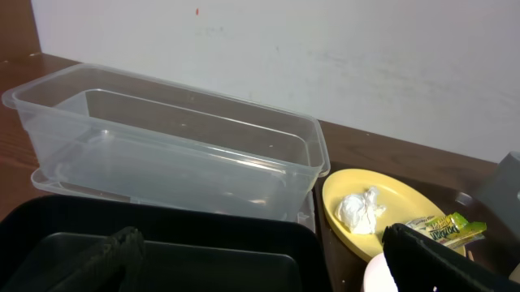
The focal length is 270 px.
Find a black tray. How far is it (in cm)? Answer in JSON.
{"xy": [215, 252], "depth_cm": 26.4}
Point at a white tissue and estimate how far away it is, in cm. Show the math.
Location: (358, 210)
Opposite edges: (354, 194), (368, 232)
Size in pixels = sqrt((368 - 354)^2 + (232 - 194)^2) = 40 px
Actual size: about 5.0 cm
Distance from the camera = focal length * actual size / size in pixels = 270 * 5.0 / 40 = 33.8 cm
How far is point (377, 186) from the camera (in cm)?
41.0
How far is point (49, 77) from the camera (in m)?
0.286
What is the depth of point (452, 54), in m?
0.514
